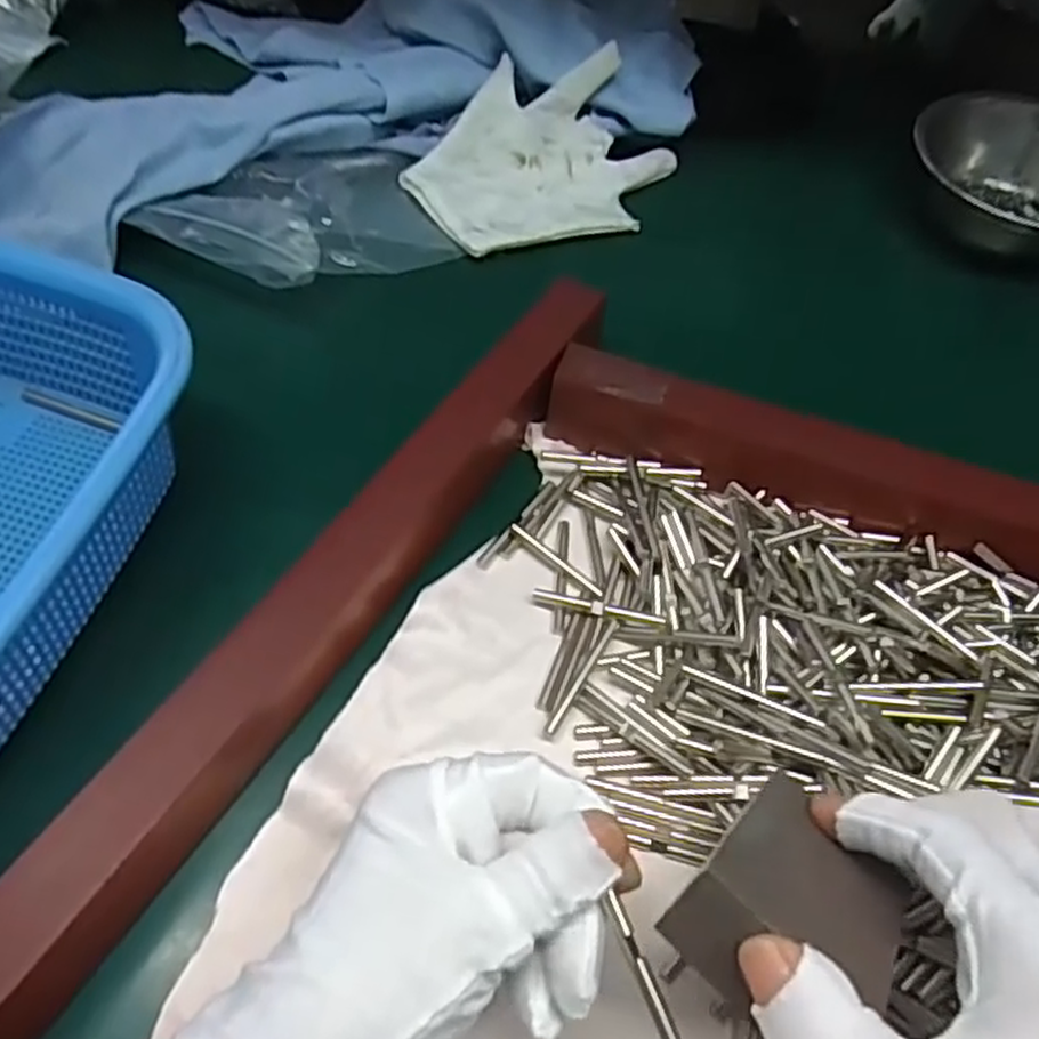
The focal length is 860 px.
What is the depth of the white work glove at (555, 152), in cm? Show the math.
Endpoints: (402, 171), (674, 170)
Physical size ≈ 15.6 cm
Size in pixels = √((674 - 402)² + (171 - 170)²) = 272 px
Depth = focal length × physical size / size in pixels = 860 × 15.6 / 272 = 49.3 cm
